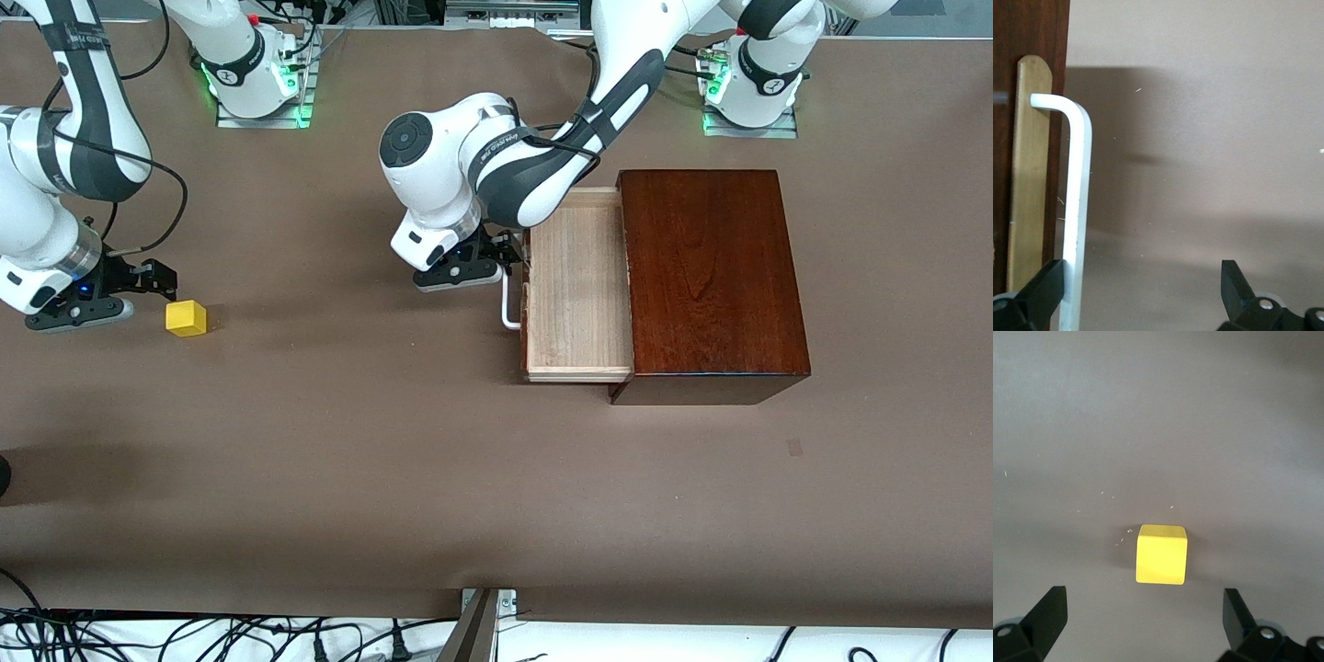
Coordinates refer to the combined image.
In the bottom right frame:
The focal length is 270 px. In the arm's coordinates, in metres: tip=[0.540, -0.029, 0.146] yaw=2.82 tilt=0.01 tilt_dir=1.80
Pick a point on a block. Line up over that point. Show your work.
Block: pixel (1162, 553)
Spot straight below the gripper: (1152, 547)
Offset right in the picture ≈ 0.009 m
Offset up in the picture ≈ -0.006 m
Picture right, in the arm's axes = (cos(yaw), sin(yaw)) = (cos(2.82), sin(2.82)) = (-0.949, 0.316)
Picture up, in the arm's axes = (-sin(yaw), cos(yaw)) = (-0.316, -0.949)
Move = offset right * picture right + offset up * picture up = 0.009 * (-0.949, 0.316) + (-0.006) * (-0.316, -0.949) = (-0.007, 0.009) m
Goal = tip + move = (0.540, -0.029) + (-0.007, 0.009) = (0.533, -0.020) m
Distance to move = sqrt((-0.007)^2 + 0.009^2) = 0.011 m
Lined up before moving (within 0.02 m)? 0.011 < 0.02, so yes
